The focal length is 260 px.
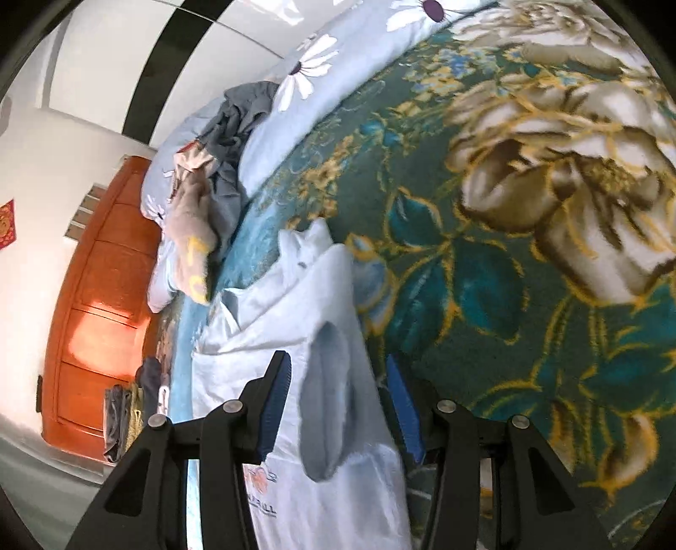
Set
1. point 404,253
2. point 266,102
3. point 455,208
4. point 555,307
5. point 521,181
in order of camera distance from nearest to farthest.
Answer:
point 555,307, point 521,181, point 455,208, point 404,253, point 266,102

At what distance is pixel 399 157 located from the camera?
184mm

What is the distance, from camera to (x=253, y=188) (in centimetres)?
42.8

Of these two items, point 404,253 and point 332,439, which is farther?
point 404,253

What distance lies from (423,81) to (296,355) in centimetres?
28.4

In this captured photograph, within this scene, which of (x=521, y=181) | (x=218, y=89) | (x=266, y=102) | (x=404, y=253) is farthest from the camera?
(x=218, y=89)

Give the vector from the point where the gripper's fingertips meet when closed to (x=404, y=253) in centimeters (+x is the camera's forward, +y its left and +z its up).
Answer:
(2.6, -4.0, 6.0)

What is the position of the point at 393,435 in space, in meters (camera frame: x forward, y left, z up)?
(0.119, -0.029, -0.076)

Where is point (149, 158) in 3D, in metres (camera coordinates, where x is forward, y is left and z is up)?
(1.344, 1.381, 0.978)

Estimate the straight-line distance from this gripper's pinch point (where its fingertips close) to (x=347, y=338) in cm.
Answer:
2.0

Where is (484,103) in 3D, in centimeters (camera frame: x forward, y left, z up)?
(13.0, -10.8, 13.8)

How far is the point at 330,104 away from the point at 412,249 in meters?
0.292

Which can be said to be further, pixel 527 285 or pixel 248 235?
pixel 248 235

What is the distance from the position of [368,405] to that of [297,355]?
3.04 inches

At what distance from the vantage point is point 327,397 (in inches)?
5.07

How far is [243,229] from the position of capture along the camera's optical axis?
1.395ft

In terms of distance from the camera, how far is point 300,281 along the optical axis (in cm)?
20.4

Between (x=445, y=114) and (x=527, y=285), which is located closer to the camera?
(x=527, y=285)

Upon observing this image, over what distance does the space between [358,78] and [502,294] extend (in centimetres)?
33.8

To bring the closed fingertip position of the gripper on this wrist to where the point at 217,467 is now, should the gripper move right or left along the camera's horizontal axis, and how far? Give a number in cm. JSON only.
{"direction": "left", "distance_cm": 3.2}

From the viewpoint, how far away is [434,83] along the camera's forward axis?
0.175 metres

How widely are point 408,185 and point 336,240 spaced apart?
76mm

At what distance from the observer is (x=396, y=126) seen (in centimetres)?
19.7

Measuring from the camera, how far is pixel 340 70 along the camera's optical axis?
26.7 centimetres

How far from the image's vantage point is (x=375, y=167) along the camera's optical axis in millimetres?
204

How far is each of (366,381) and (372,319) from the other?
0.131ft

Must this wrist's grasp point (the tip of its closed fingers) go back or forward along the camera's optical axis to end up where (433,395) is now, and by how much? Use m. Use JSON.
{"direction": "back", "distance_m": 0.047}
